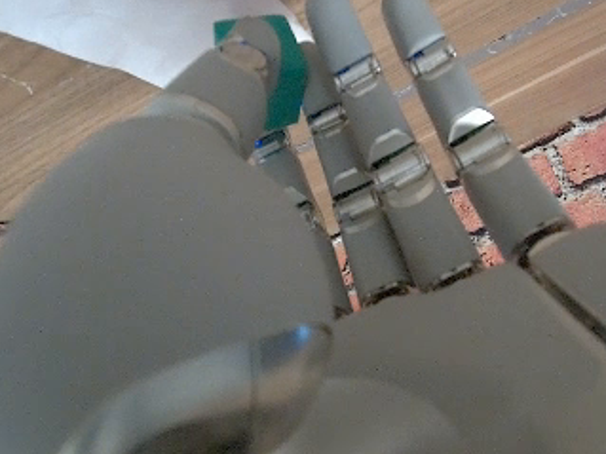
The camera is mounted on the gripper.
please estimate depth for the surface at [548, 37]
(Unit: centimeters)
=> Around 31.8 cm.
What is the depth value of the surface at [95, 114] in centimeters?
=> Its depth is about 23.6 cm.
Give me the range from the camera to the surface at [557, 0]. (Unit: centimeters)
=> 27.7 cm.
For my depth test, please say which of the surface at [132, 56] and the surface at [605, 147] is the farther object.
=> It's the surface at [605, 147].
Along the viewing direction, how far away is the surface at [451, 31] in centimeters?
=> It's about 27.1 cm away.
Say the depth of the surface at [90, 50]. (Unit: centimeters)
=> Estimated at 19.4 cm.
